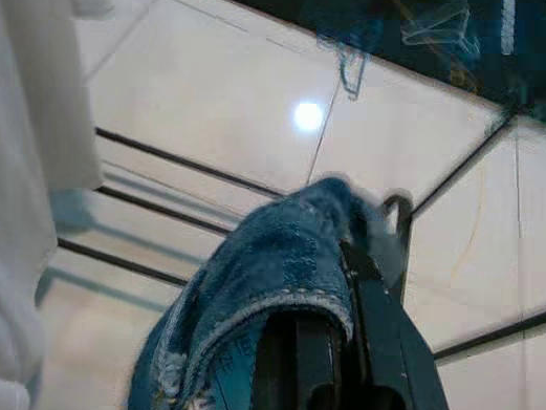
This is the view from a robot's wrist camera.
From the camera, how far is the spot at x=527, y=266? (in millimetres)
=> Approx. 925 millimetres
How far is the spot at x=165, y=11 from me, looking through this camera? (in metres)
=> Approx. 1.027 metres
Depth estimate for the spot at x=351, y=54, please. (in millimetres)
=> Approx. 1105 millimetres
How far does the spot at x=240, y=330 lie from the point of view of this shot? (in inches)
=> Approx. 3.1 inches
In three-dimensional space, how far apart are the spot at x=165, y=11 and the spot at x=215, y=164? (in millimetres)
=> Approx. 447 millimetres
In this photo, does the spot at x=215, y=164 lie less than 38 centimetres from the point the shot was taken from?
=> Nope
